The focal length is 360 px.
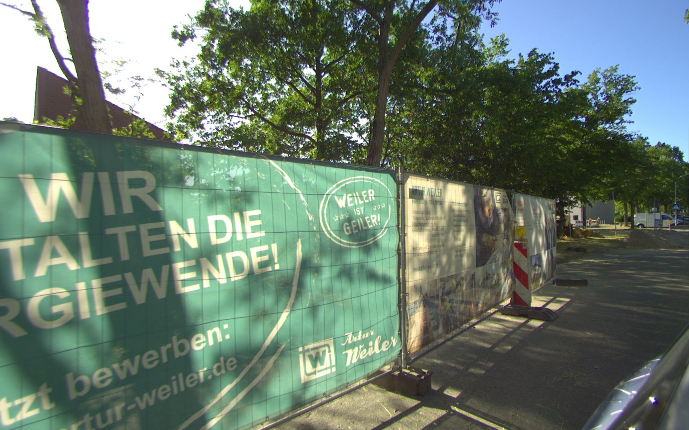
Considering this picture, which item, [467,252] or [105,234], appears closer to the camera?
[105,234]

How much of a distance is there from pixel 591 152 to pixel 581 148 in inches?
31.8

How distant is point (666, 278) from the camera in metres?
8.39

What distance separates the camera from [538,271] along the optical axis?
6.43m

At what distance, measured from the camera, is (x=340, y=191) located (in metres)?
2.95

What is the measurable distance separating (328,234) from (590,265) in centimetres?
1192

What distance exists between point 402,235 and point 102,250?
237 centimetres

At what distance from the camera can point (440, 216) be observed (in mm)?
3964

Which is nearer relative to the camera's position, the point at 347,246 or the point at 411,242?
the point at 411,242

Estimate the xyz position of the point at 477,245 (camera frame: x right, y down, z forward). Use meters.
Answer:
(1.79, 0.43, 4.66)

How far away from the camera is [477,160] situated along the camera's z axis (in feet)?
55.3

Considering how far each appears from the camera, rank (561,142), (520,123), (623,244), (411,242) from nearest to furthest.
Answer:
(411,242), (520,123), (623,244), (561,142)

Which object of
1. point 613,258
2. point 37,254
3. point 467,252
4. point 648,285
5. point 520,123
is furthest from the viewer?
point 520,123

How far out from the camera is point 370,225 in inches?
122

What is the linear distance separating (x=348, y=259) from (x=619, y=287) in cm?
592

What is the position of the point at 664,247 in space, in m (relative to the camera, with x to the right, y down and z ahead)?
(15.60, 1.68, 17.13)

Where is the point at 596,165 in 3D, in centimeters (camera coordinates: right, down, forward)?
(1505, -260, 2091)

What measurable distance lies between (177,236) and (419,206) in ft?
7.74

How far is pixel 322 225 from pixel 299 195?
0.94 ft

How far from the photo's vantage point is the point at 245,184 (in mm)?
2398

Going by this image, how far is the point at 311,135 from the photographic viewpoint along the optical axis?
46.3ft

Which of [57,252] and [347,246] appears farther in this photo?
[347,246]

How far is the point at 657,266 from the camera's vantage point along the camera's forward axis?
34.7 feet
